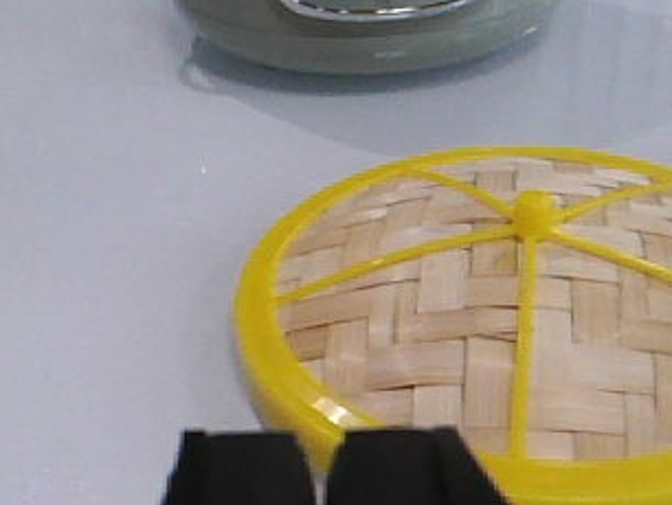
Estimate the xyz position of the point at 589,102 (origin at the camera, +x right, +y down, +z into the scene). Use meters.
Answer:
(0.135, -0.080, 0.580)

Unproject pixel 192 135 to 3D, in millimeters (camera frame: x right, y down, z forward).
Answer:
(-75, -62, 563)

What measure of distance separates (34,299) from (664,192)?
0.851 feet

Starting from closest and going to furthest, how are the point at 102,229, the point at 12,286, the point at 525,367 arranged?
1. the point at 525,367
2. the point at 12,286
3. the point at 102,229

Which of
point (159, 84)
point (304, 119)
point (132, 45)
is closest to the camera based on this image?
point (304, 119)

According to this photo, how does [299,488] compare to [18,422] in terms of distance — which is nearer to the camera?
[299,488]

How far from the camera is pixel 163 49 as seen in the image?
2.187 ft

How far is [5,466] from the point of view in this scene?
1.172ft

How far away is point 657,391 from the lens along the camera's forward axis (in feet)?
1.104

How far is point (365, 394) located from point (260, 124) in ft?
0.841

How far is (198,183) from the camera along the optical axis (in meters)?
0.519

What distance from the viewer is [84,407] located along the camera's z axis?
382 mm

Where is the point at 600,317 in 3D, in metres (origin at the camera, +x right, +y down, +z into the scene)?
(0.086, 0.021, 0.356)

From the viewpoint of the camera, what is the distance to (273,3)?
0.563 m

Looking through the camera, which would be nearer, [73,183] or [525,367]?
[525,367]

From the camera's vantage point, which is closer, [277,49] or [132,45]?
[277,49]

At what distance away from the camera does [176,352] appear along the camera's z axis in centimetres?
40.6

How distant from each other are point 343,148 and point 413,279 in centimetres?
17.8

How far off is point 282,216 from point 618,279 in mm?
172

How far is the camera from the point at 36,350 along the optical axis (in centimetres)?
41.0

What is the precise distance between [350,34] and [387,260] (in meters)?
0.208

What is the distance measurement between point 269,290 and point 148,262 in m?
0.083

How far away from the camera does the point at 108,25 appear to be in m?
0.709
